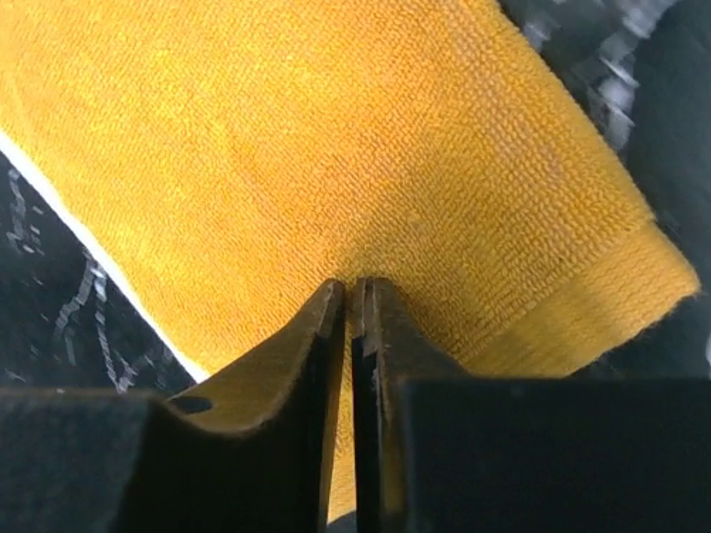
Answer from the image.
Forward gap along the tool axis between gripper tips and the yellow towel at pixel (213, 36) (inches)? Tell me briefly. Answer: Approximately 1.8 in.
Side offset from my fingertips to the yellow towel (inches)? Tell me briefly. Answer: From here, 1.3 in to the left.
